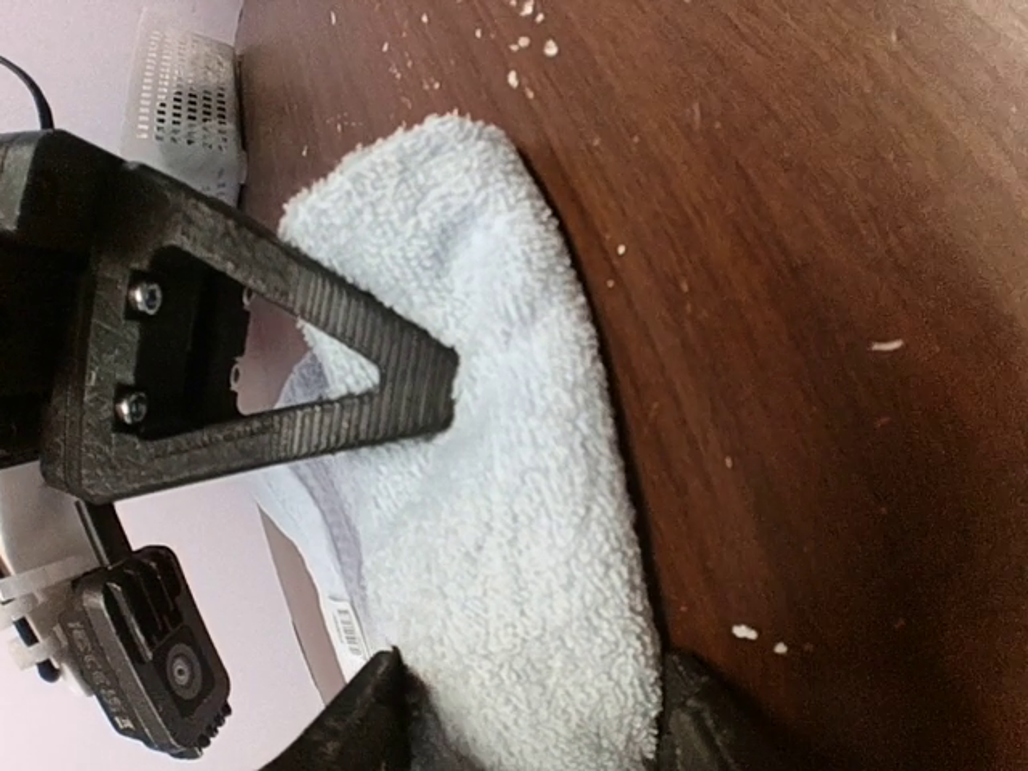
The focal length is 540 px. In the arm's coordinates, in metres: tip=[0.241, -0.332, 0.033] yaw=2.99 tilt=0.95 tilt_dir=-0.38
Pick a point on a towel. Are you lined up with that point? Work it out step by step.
Towel: at (479, 546)
Where the gripper would land if it went straight down: (533, 681)
Offset right in the image ≈ -0.008 m
Offset up in the image ≈ 0.027 m
Image right, in the arm's axes = (cos(yaw), sin(yaw)) = (cos(2.99), sin(2.99)) = (-0.989, 0.151)
Image up, in the arm's axes = (-sin(yaw), cos(yaw)) = (-0.151, -0.989)
Move = offset right × image right + offset up × image up = -0.008 × (-0.989, 0.151) + 0.027 × (-0.151, -0.989) = (0.004, -0.028) m
Goal = tip + move = (0.241, -0.332) + (0.004, -0.028) = (0.245, -0.360) m
Distance to move = √(0.004² + (-0.028)²) = 0.028 m
Lined up (within 0.02 m)? 0.028 ≥ 0.02, so no
